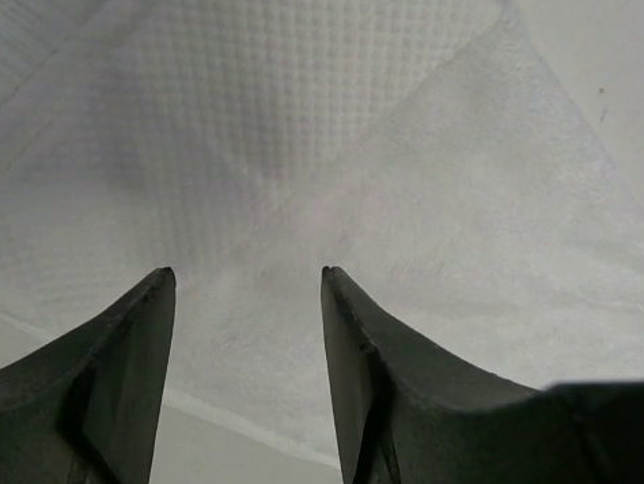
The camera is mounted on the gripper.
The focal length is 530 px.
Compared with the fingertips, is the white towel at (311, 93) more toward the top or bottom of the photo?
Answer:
top
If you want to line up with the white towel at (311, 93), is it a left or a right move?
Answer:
right
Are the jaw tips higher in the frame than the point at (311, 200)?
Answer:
no
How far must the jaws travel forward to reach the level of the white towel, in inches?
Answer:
2.4
